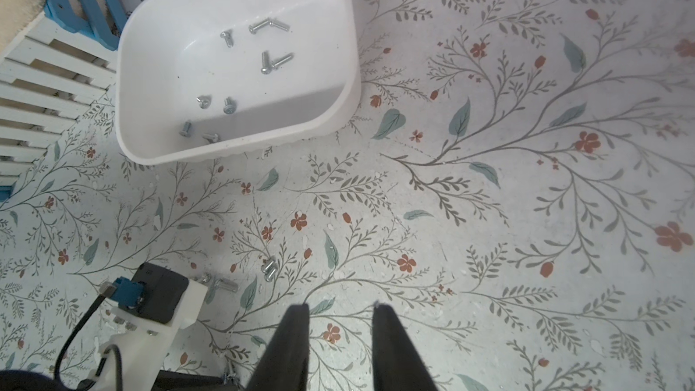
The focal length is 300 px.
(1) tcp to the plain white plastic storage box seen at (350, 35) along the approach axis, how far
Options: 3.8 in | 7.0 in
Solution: 7.0 in
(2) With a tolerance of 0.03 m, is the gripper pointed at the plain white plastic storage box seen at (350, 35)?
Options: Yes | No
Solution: No
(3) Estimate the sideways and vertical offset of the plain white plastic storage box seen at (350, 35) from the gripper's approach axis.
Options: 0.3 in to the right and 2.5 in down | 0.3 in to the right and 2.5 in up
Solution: 0.3 in to the right and 2.5 in up
